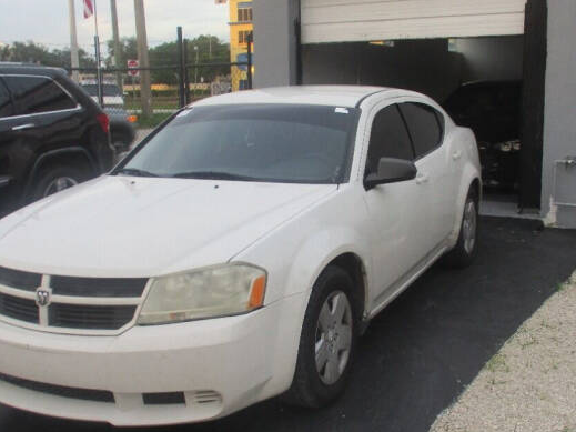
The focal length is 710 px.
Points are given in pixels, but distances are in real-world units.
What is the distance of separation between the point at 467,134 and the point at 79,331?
4.39m

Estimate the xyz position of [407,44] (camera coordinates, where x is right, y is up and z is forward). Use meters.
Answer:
(2.18, 3.11, 12.93)

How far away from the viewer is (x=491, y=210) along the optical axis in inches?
348

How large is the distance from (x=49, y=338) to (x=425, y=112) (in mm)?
3653

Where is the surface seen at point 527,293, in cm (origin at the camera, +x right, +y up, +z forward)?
(191, -62, 564)

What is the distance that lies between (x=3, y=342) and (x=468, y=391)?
2390mm

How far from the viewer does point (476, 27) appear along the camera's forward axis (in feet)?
27.2

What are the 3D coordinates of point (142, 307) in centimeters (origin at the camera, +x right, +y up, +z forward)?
(-60, -38, 299)

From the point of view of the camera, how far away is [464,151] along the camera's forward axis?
20.1 feet

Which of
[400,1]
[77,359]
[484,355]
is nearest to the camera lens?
[77,359]

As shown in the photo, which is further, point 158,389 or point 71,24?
point 71,24

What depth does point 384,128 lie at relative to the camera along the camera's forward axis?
476cm

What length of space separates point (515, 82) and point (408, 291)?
558cm

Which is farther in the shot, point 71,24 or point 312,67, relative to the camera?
point 71,24

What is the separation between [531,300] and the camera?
547cm

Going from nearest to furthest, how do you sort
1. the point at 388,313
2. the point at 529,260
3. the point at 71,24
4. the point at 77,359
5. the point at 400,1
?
1. the point at 77,359
2. the point at 388,313
3. the point at 529,260
4. the point at 400,1
5. the point at 71,24

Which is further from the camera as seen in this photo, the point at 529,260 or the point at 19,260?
the point at 529,260

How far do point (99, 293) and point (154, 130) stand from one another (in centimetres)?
231

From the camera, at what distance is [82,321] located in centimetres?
306

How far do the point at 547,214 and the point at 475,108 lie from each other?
2.68m

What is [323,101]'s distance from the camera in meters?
4.72

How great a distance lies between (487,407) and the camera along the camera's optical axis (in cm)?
371

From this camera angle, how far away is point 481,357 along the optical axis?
4.38 meters
